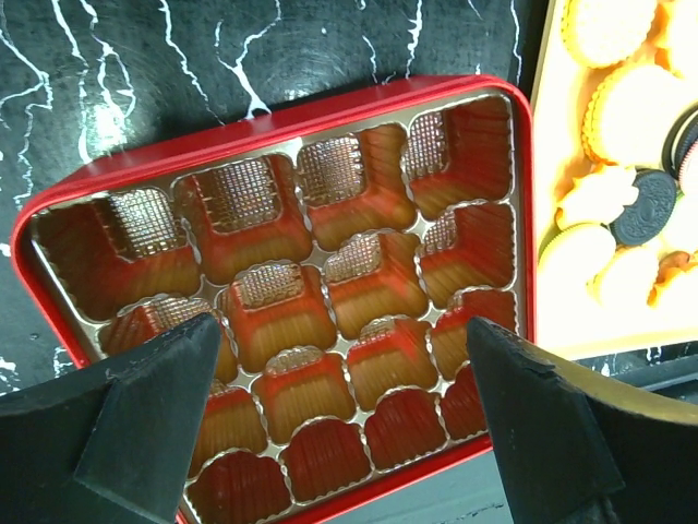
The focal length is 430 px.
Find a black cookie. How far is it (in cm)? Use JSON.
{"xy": [644, 218], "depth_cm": 25.0}
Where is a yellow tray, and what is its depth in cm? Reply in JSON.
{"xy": [573, 326], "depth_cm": 28.5}
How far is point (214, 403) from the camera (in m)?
0.225
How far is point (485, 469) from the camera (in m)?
0.322
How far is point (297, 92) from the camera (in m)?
0.185
